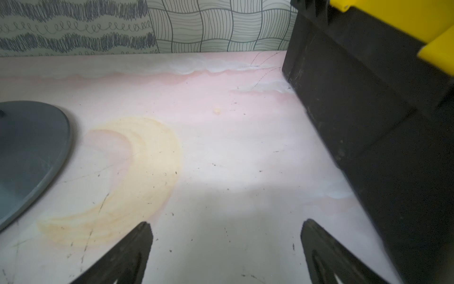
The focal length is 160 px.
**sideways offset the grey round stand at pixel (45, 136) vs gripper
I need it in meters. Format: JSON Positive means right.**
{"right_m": -0.215}

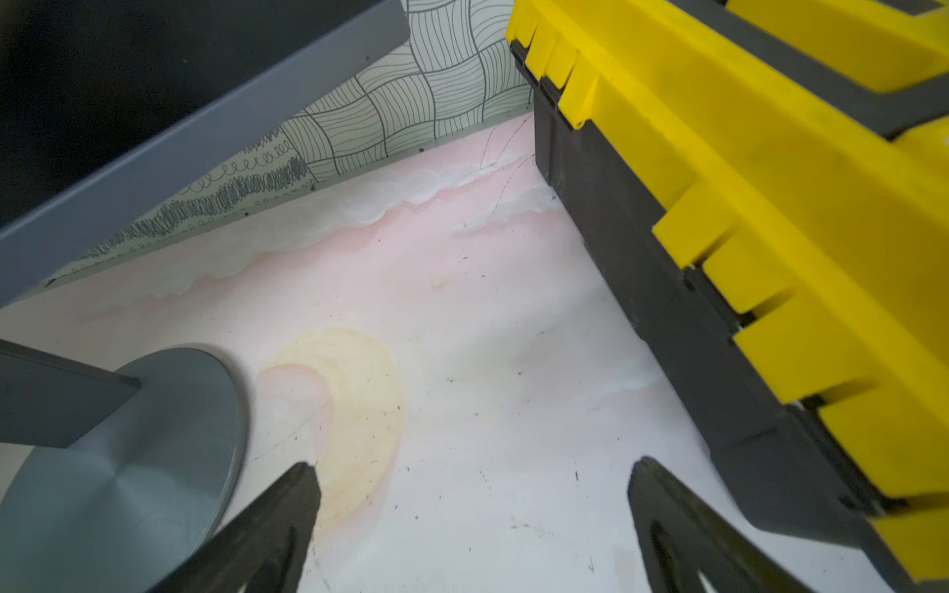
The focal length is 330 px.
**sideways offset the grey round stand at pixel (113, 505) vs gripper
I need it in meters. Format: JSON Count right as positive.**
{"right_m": -0.266}

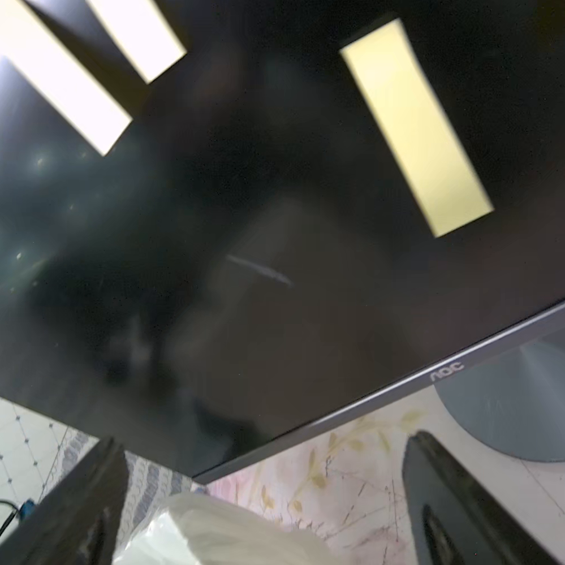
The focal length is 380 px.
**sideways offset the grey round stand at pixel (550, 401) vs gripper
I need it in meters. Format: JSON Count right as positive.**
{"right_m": 0.259}

